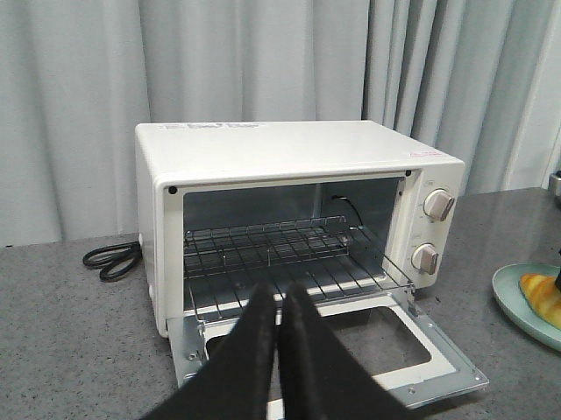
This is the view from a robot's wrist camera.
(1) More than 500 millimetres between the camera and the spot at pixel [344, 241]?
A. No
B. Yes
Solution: B
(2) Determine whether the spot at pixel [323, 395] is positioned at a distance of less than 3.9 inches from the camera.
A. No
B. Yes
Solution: B
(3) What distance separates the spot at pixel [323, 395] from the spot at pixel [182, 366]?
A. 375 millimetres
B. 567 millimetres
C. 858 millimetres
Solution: A
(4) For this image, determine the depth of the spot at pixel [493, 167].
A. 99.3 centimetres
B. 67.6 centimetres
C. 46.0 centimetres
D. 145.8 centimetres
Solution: A
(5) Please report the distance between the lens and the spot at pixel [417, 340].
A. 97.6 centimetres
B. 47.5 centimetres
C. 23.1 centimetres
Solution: B
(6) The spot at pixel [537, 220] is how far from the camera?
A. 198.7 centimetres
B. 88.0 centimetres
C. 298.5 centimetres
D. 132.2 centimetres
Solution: B
